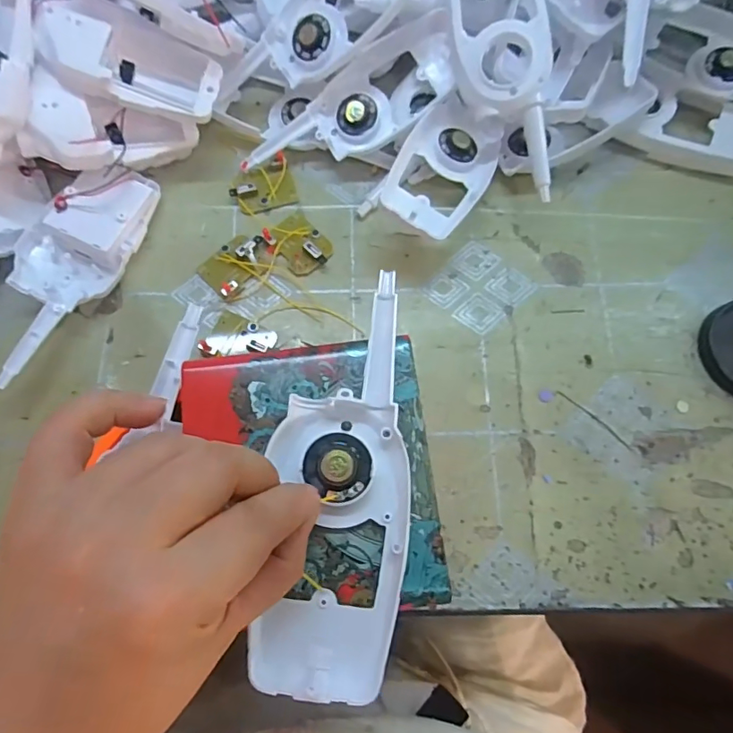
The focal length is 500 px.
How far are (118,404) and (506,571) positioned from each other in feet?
0.759

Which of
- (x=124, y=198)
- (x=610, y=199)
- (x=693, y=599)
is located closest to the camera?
(x=693, y=599)

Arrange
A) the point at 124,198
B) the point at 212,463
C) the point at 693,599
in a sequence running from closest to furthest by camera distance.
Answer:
the point at 212,463 → the point at 693,599 → the point at 124,198

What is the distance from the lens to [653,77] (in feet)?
1.253

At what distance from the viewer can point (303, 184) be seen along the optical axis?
36.9 centimetres

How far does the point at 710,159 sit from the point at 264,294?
0.323m

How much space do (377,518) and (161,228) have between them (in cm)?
26.2

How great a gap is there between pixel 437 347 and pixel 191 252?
180mm

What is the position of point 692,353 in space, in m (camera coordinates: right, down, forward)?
(0.208, -0.008, 0.335)

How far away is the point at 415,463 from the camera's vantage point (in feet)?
0.709

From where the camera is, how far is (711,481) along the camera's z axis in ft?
1.013

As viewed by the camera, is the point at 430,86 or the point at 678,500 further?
the point at 430,86

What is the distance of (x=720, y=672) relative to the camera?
872 millimetres

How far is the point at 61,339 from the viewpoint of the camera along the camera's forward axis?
0.327 m

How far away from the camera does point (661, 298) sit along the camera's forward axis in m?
0.348

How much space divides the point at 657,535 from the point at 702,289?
0.545ft

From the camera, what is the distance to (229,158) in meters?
0.374

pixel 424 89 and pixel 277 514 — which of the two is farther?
pixel 424 89

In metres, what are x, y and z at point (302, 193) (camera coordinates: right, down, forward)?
(-0.047, -0.123, 0.366)

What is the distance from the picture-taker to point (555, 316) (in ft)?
1.125

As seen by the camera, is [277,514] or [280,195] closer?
[277,514]

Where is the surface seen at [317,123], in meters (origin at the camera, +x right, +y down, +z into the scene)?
(-0.036, -0.168, 0.360)

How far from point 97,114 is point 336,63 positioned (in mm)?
163
